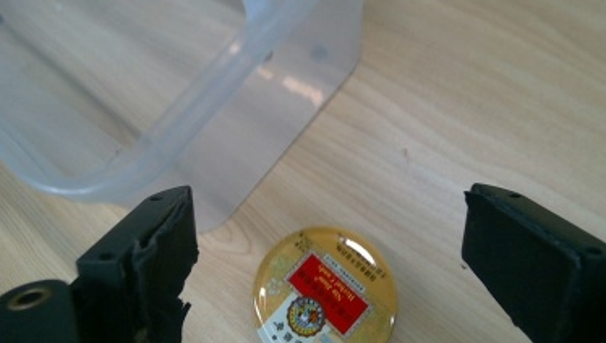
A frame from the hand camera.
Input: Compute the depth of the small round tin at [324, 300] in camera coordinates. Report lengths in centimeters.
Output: 16.4
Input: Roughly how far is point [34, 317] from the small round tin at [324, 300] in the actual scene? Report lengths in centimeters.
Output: 13.0
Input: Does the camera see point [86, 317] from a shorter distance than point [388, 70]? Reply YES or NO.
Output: YES
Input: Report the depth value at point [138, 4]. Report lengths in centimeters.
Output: 28.3
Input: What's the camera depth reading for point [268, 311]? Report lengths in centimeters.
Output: 16.6
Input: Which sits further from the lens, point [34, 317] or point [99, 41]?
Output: point [99, 41]
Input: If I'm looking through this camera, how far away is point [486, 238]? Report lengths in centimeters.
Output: 8.6
